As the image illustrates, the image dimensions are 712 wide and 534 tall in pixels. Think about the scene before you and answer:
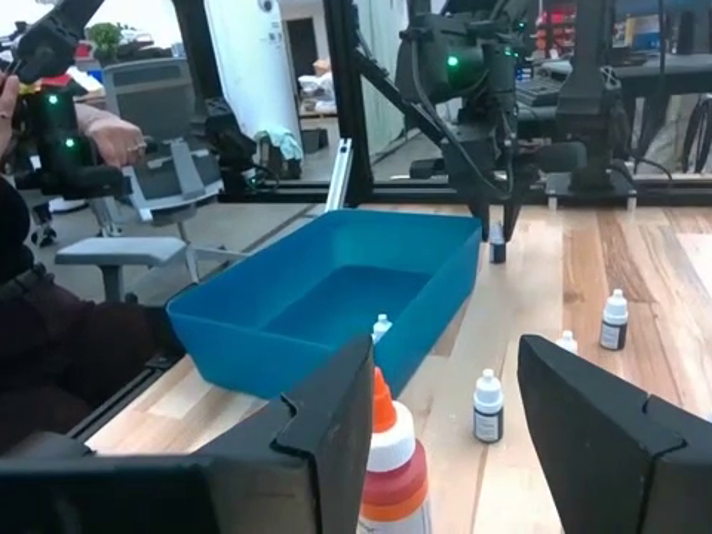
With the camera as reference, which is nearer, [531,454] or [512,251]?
[531,454]

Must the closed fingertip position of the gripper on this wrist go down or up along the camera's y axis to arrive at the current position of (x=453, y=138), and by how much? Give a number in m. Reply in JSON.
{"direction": "up", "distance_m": 0.139}

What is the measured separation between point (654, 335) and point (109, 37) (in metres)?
3.043

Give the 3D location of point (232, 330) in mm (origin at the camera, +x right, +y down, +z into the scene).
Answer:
(-87, 45, 351)

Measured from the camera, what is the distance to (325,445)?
6.5 centimetres

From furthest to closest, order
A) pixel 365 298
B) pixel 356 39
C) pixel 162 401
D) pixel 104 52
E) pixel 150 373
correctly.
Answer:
pixel 104 52
pixel 356 39
pixel 365 298
pixel 150 373
pixel 162 401

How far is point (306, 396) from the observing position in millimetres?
76

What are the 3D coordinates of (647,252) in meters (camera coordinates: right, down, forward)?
(0.327, -0.016, 0.511)

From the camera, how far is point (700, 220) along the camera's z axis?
0.570 metres

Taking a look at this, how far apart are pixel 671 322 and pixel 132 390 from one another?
0.454 metres

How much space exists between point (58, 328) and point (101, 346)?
0.048m

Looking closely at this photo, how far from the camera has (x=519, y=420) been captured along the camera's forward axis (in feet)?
1.029

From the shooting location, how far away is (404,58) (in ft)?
1.451

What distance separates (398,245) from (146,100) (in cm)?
141.1

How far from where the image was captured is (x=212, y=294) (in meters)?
0.416

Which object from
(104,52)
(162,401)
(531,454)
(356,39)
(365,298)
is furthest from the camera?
(104,52)

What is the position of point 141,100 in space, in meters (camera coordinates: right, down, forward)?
(-0.693, -0.543, 1.630)

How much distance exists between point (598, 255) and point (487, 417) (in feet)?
1.030

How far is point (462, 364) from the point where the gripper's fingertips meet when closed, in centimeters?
28.5

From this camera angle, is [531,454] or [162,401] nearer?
[531,454]

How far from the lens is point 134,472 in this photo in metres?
0.037

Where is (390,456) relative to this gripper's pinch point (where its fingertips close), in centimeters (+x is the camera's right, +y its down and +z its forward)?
(-0.6, 5.6, 8.3)

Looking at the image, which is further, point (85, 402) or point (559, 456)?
point (85, 402)

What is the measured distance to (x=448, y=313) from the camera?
426 millimetres

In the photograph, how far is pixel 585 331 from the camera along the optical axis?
15.57 inches

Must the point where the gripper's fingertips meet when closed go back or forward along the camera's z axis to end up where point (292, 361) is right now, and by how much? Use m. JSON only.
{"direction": "forward", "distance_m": 0.224}

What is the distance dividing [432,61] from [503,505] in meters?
0.356
